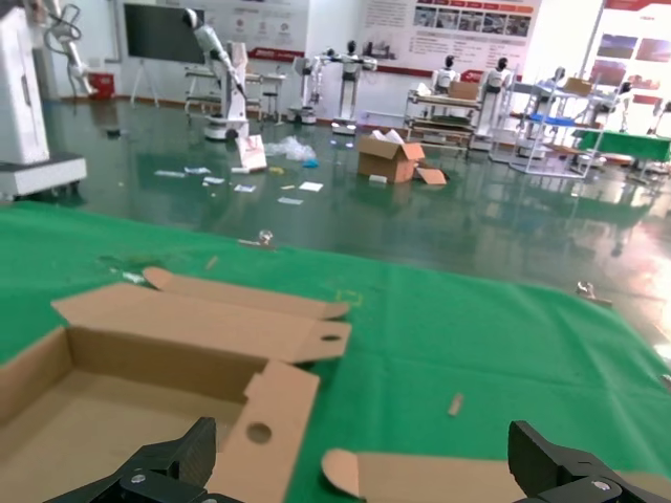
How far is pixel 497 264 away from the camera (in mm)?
2724

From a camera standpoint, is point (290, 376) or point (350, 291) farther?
point (350, 291)

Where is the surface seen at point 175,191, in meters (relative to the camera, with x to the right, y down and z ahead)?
(-1.265, -0.492, 3.196)

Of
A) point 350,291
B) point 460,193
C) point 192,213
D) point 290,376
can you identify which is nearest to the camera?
point 290,376

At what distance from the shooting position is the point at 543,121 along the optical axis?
4.885 meters

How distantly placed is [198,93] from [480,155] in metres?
3.966

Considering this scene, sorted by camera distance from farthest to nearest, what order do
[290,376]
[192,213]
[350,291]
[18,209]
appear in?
[192,213], [18,209], [350,291], [290,376]

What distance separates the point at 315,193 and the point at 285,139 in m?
1.706

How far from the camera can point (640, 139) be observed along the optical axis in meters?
4.455

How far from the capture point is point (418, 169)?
13.951 ft

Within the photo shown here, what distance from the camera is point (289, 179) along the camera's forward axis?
382.9cm

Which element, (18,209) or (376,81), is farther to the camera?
(376,81)

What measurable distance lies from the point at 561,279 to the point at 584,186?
2578 millimetres

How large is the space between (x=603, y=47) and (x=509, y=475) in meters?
6.027

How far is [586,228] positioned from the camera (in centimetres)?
344.7

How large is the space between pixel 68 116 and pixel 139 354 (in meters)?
5.662

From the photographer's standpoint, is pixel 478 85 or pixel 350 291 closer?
pixel 350 291

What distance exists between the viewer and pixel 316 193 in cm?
356.5

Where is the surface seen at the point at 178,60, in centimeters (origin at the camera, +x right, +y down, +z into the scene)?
(-213.9, -261.2, 548.3)

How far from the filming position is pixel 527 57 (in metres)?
5.241

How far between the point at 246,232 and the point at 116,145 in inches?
92.49

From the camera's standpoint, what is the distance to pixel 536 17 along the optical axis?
199.85 inches

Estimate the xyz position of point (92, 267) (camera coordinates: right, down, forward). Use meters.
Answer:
(-0.369, 0.020, 0.615)
